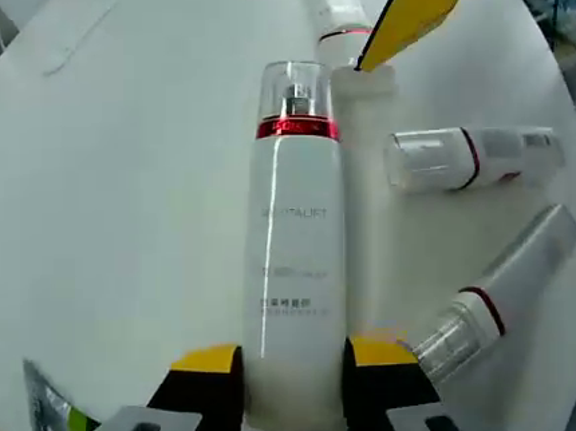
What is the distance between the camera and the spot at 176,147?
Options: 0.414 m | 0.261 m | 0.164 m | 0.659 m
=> 0.164 m
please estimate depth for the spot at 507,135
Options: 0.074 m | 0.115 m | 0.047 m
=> 0.115 m
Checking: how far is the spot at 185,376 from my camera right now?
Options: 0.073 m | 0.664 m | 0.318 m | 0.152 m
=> 0.073 m
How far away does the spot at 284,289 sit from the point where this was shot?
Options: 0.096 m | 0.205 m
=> 0.096 m
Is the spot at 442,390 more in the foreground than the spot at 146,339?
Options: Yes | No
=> Yes
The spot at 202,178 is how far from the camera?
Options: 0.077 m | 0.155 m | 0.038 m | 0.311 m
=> 0.155 m
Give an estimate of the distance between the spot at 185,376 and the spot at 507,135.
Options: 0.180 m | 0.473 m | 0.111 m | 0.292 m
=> 0.180 m
